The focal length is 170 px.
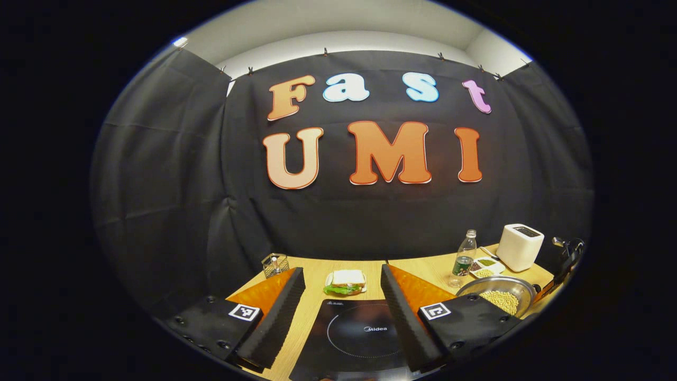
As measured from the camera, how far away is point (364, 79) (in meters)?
0.69

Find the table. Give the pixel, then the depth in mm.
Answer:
(317, 272), 570 mm

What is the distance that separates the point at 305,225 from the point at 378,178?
40.7 cm

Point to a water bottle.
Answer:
(464, 258)

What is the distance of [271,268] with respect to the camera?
46.5 centimetres

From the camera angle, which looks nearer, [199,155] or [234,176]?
[199,155]

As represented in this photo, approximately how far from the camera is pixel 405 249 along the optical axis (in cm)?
68.9

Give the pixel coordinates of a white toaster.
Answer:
(519,246)

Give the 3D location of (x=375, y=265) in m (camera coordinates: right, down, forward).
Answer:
(0.155, 0.345, 0.621)

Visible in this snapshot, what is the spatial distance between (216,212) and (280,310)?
0.81 metres

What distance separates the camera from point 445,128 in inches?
24.18

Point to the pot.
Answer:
(494,292)

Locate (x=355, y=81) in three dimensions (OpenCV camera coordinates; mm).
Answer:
(89, -666, 704)

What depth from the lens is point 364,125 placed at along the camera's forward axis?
0.68 m

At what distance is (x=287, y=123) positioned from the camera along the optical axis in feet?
2.45

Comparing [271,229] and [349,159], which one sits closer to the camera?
[349,159]

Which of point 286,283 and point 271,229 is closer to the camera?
point 286,283

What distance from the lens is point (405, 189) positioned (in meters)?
0.67

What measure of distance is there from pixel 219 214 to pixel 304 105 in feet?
2.48

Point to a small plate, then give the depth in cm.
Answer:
[364, 288], 44.6 cm

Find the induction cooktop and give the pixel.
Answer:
(351, 338)

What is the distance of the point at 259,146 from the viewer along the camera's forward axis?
76.5 centimetres

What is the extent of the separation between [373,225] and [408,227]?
0.16m
